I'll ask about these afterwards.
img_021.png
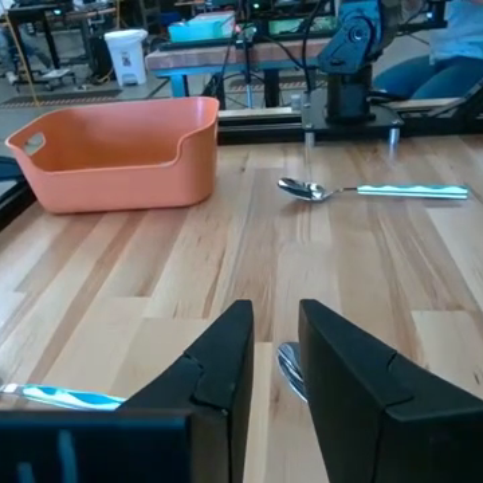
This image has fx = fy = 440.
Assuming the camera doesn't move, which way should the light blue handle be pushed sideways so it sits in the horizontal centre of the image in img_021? right
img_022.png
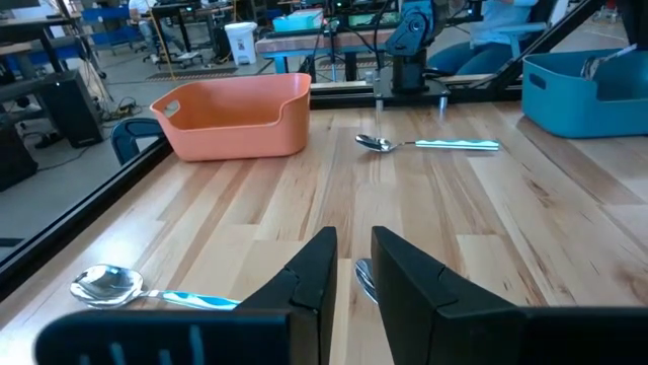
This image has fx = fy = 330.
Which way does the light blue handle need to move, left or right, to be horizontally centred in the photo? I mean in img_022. right
